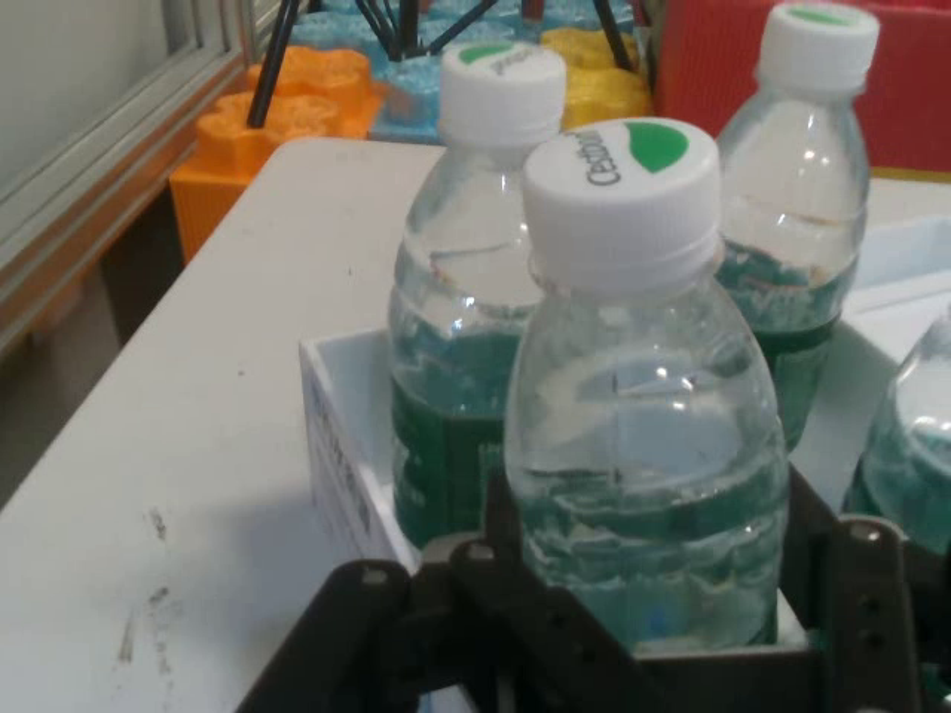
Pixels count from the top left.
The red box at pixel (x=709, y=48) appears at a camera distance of 872 mm.
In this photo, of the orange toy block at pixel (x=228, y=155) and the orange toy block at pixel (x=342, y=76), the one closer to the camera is the orange toy block at pixel (x=228, y=155).
